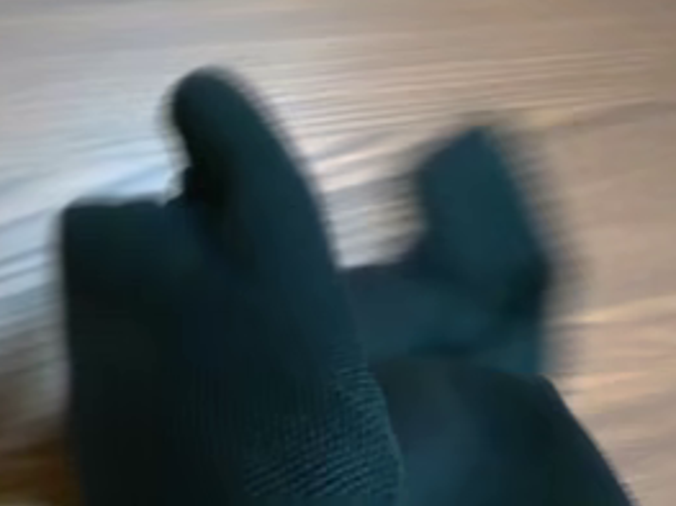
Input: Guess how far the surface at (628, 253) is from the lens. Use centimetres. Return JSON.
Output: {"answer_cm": 48.8}
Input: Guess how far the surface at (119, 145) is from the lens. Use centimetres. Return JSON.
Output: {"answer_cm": 40.9}
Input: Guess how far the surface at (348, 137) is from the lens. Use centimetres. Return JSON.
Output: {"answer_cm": 44.7}
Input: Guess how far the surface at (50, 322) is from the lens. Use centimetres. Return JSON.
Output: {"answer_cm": 38.4}
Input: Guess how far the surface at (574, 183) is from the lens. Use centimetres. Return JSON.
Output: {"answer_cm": 48.6}
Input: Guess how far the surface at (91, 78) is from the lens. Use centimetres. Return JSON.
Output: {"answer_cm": 41.1}
